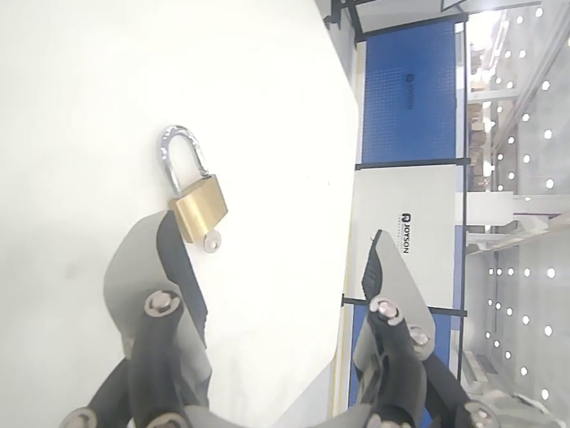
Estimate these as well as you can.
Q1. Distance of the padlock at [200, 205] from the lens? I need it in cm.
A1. 21.8 cm

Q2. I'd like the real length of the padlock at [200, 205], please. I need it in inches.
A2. 3.9 in

